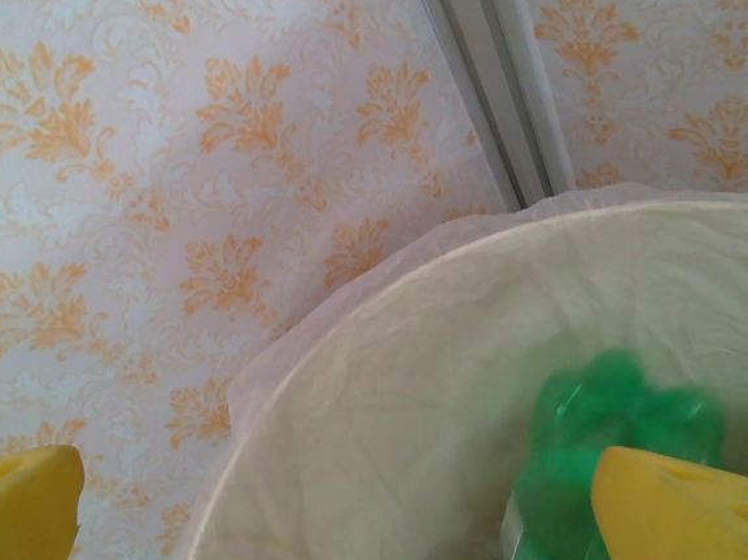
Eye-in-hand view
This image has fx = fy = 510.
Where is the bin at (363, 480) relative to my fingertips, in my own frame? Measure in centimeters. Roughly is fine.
right 1; down 11; forward 10
